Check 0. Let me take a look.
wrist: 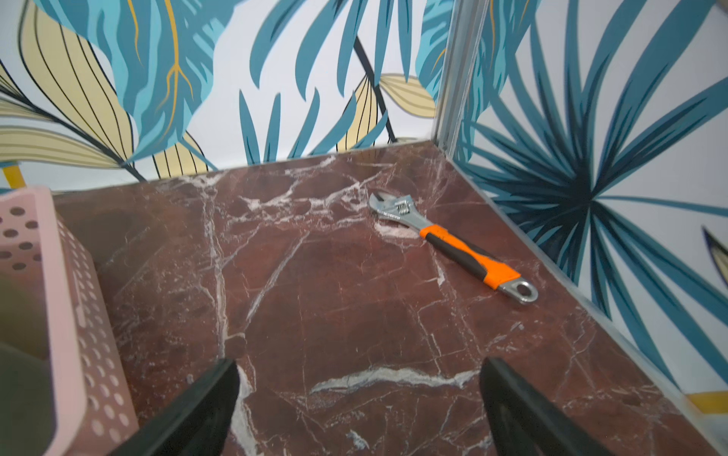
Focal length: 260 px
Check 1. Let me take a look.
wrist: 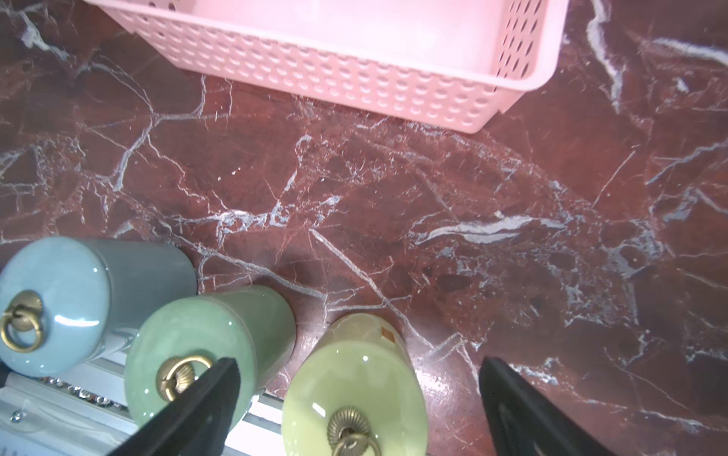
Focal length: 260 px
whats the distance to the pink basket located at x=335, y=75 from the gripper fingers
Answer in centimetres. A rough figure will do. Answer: 19
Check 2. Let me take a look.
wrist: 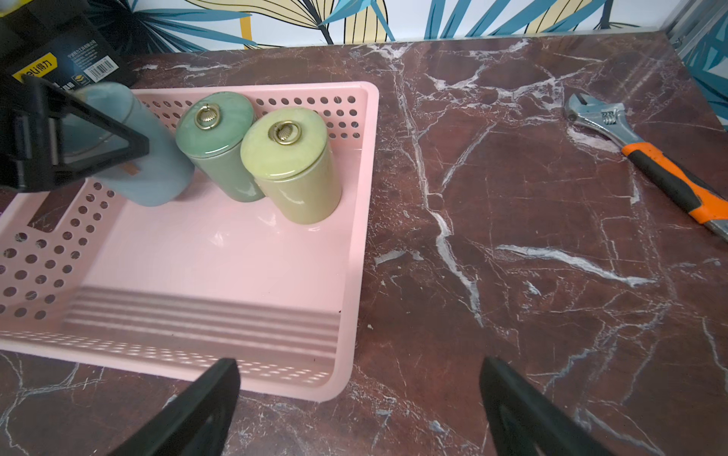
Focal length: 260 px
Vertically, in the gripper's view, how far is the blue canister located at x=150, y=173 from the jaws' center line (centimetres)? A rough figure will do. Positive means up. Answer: 2
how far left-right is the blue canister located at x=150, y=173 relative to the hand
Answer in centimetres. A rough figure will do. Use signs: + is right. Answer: -21
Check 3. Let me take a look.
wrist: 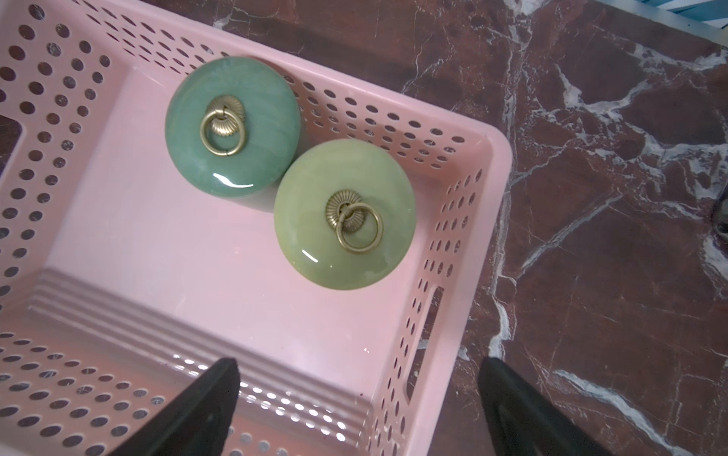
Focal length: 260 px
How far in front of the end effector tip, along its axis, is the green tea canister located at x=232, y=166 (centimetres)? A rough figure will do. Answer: 8
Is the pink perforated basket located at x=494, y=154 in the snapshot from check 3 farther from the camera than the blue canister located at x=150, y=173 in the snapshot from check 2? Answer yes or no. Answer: No.
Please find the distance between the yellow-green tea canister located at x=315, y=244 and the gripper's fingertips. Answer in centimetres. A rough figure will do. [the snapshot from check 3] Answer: 6
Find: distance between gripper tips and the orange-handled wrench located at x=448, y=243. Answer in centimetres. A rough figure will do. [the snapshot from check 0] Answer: 21
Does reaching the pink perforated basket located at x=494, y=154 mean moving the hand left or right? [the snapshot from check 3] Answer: right
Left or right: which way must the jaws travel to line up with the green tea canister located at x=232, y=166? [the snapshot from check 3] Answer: left
